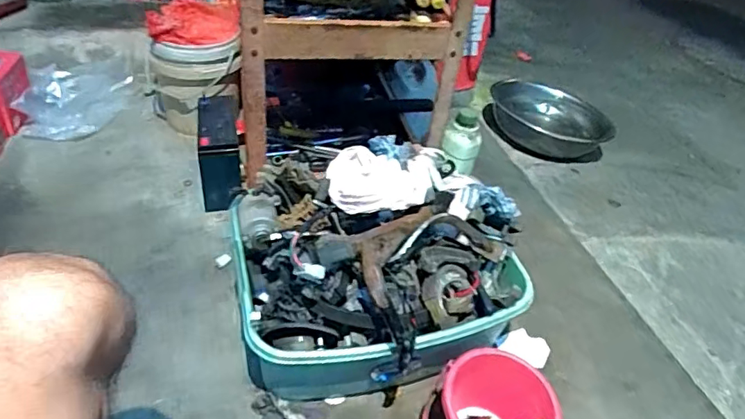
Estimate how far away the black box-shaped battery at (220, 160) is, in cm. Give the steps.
Endpoints: (215, 95), (222, 211)
Physical size ≈ 24.5 cm
Apparent size = √((222 - 215)² + (211 - 95)²) = 116 px
Focal length ≈ 500 px
Distance = focal length · physical size / apparent size = 500 · 24.5 / 116 = 105.6 cm
